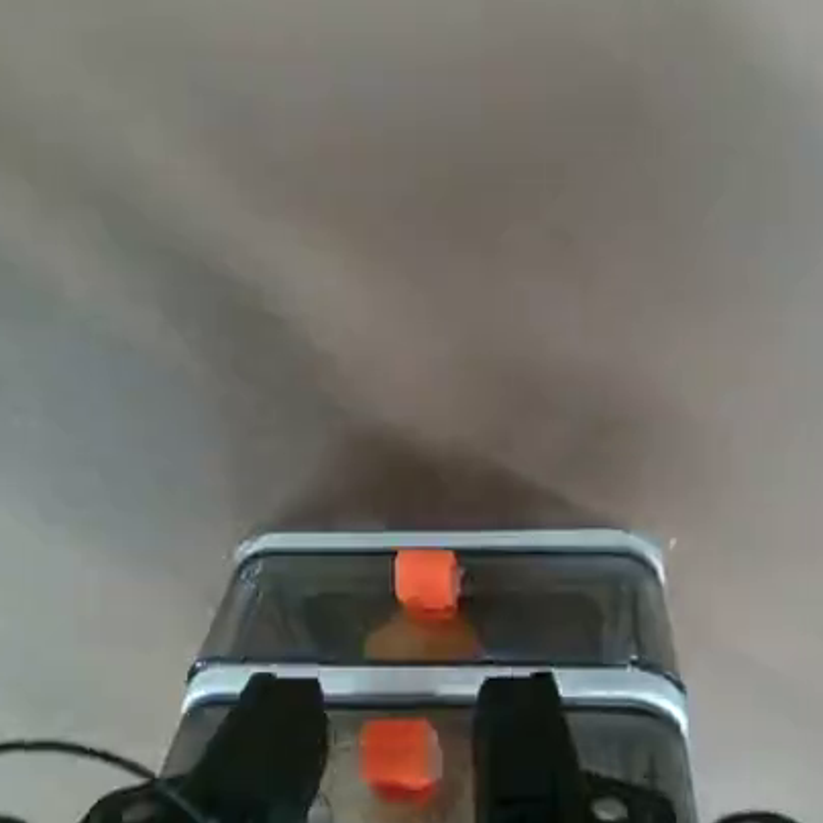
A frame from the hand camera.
Is the orange-red drawer knob more than 0.7 centimetres wide, edge to edge? Write 1 for yes and 0 for no.
=> 1
